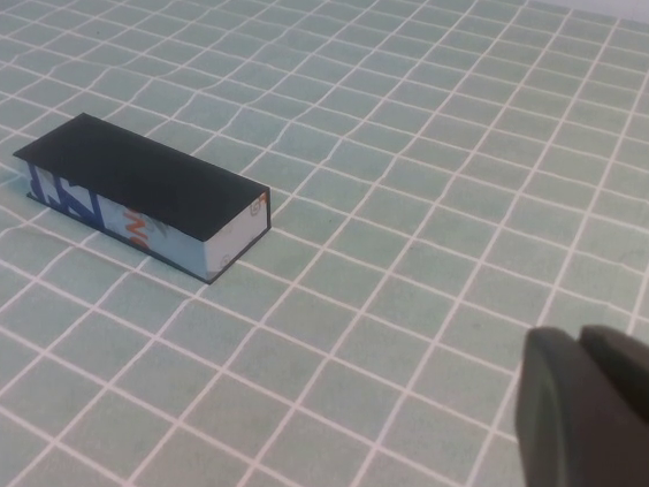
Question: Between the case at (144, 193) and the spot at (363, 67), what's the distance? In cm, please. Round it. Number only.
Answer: 31

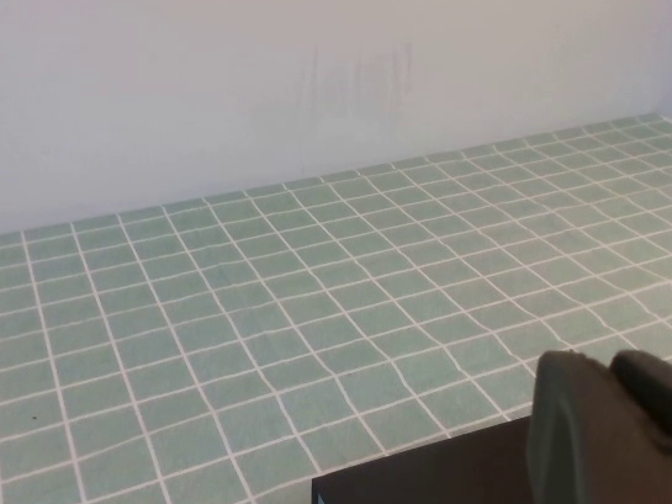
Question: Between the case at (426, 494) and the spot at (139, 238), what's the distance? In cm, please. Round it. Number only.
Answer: 46

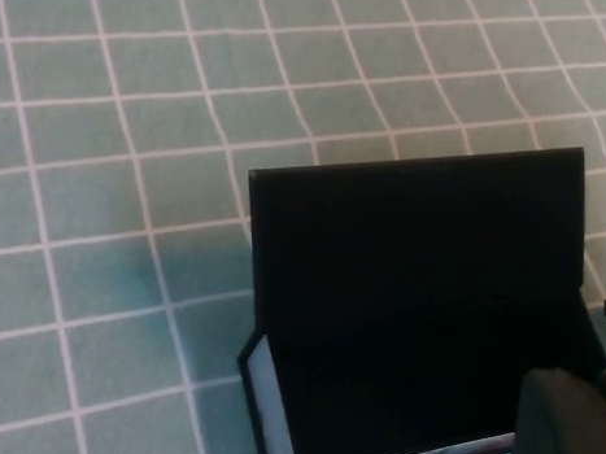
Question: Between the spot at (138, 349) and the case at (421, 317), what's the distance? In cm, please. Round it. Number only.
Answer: 13

